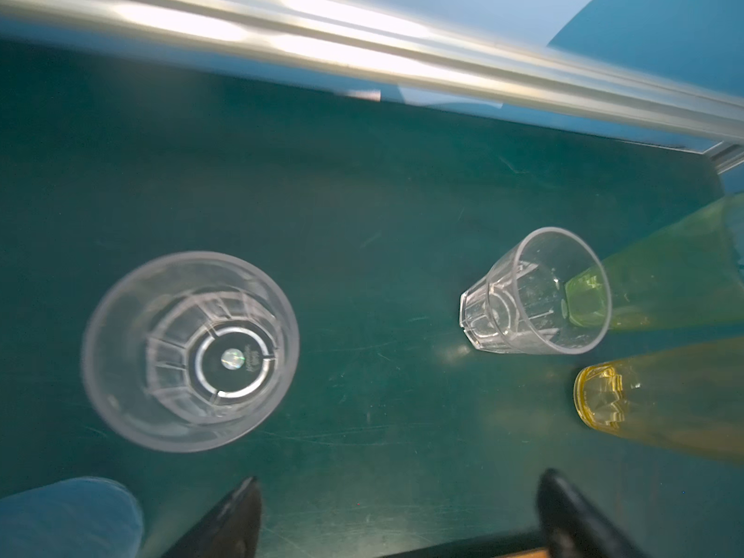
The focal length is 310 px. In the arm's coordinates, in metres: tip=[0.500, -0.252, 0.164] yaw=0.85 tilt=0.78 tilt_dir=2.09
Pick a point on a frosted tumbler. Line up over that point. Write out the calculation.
Frosted tumbler: pixel (735, 399)
Going straight down, the gripper lands at: (332, 436)
Offset right in the image ≈ 0.220 m
Offset up in the image ≈ 0.023 m
Image right, in the arm's axes = (cos(yaw), sin(yaw)) = (cos(0.85), sin(0.85)) = (0.660, 0.751)
Image up, in the arm's axes = (-sin(yaw), cos(yaw)) = (-0.751, 0.660)
Move = offset right · image right + offset up · image up = 0.220 · (0.660, 0.751) + 0.023 · (-0.751, 0.660) = (0.128, 0.180) m
New position = tip + move = (0.500, -0.252) + (0.128, 0.180) = (0.628, -0.072) m
Distance to move = √(0.128² + 0.180²) = 0.221 m
Lined up before moving (within 0.02 m)? 0.221 ≥ 0.02, so no
